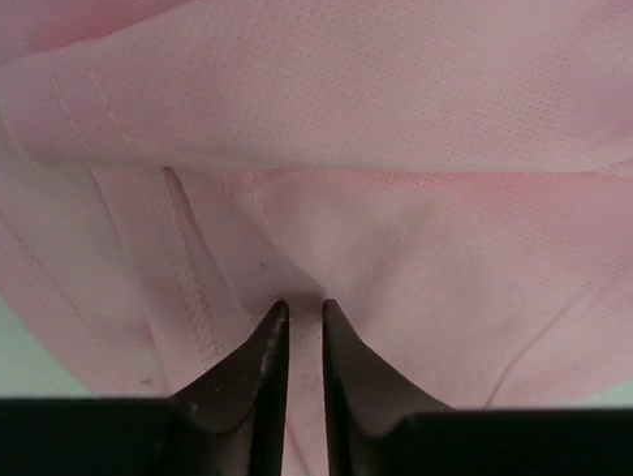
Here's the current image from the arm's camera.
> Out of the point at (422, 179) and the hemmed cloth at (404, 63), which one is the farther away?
point at (422, 179)
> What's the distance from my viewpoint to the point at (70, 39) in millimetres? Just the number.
112
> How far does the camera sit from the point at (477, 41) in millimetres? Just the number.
103
